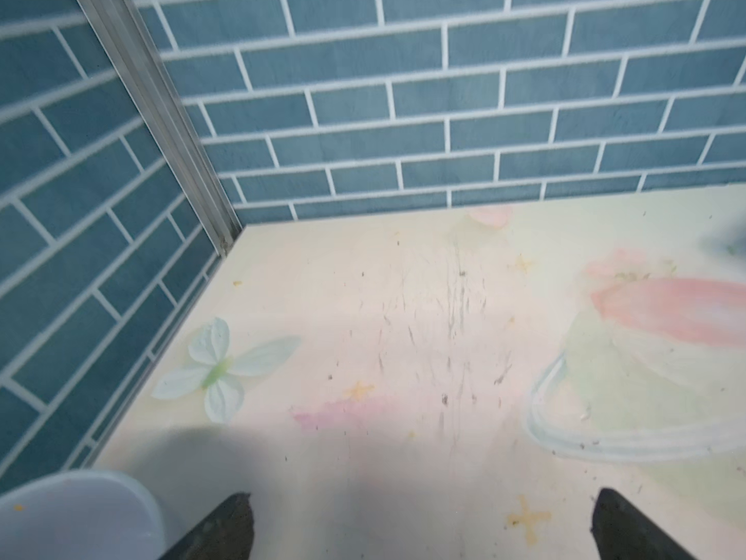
Question: Quick sanity check: is the pale mug at (45,530) closer than 90 mm to the end effector tips? Yes or no?
Answer: No

